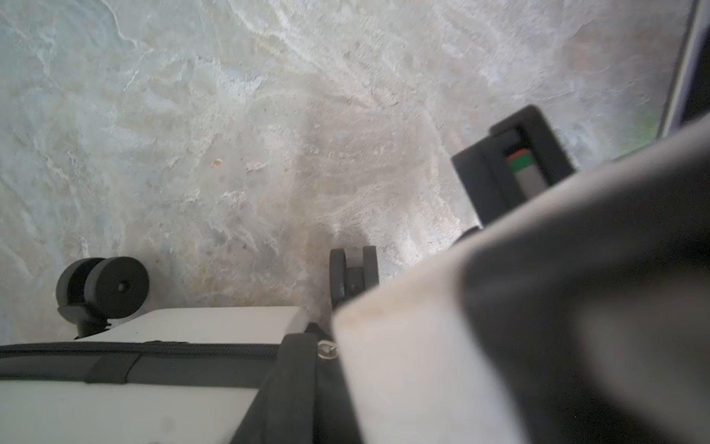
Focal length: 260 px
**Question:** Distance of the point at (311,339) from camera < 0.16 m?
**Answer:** yes

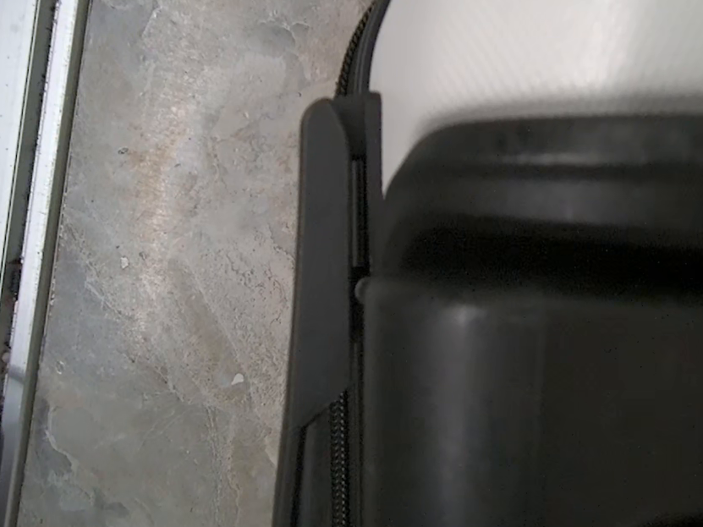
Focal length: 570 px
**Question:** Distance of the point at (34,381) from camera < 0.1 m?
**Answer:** no

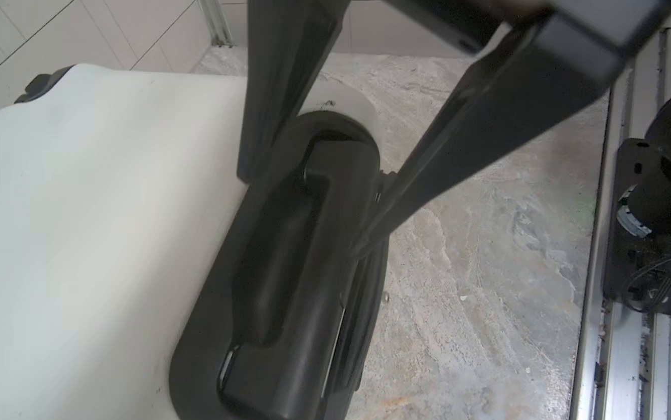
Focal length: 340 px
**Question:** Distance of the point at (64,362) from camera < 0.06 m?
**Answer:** no

